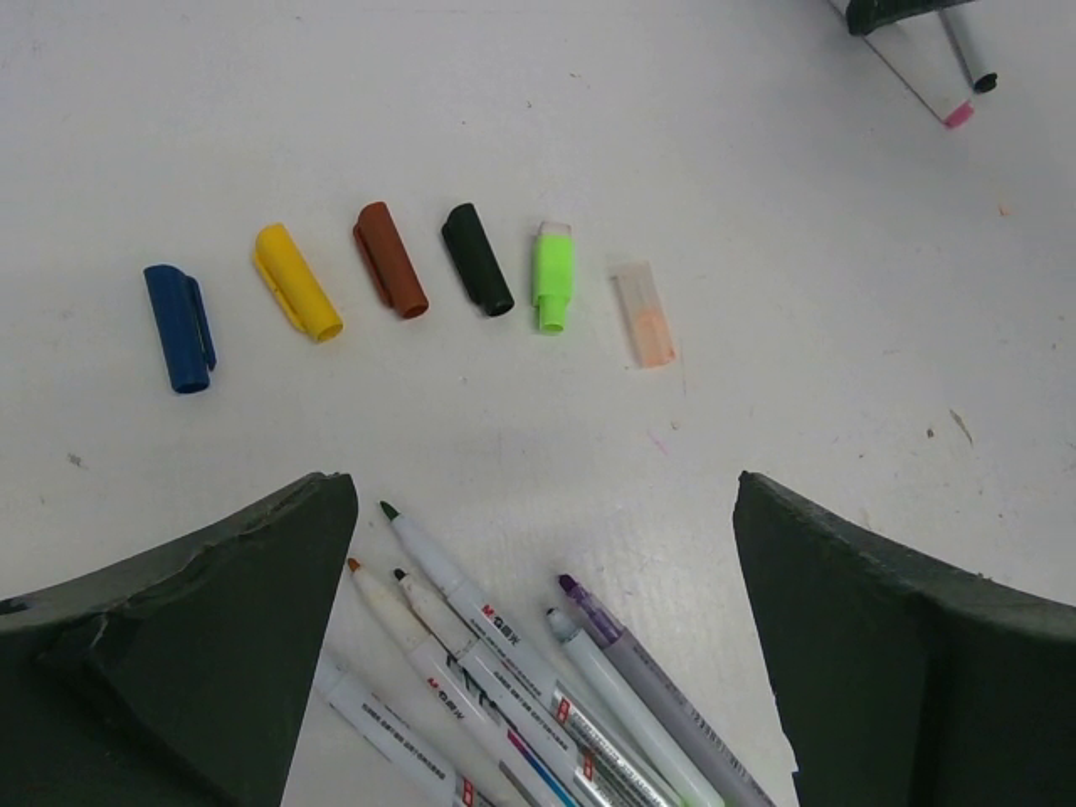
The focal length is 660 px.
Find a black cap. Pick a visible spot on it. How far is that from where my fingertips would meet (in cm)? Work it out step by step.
Where the fingertips would meet: at (539, 490), depth ≈ 14.9 cm
Black cap: at (464, 236), depth ≈ 23.5 cm
Ahead = object depth - fingertip depth = 23.5 - 14.9 = 8.6 cm
Right of the fingertips ≈ -2.6 cm
Down from the fingertips ≈ -8.0 cm
Distance = √(ahead² + right² + down²) = √(8.6² + (-2.6)² + (-8.0)²) = 12.0 cm
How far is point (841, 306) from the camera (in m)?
0.27
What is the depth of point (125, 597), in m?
0.08
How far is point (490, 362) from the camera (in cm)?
23.3
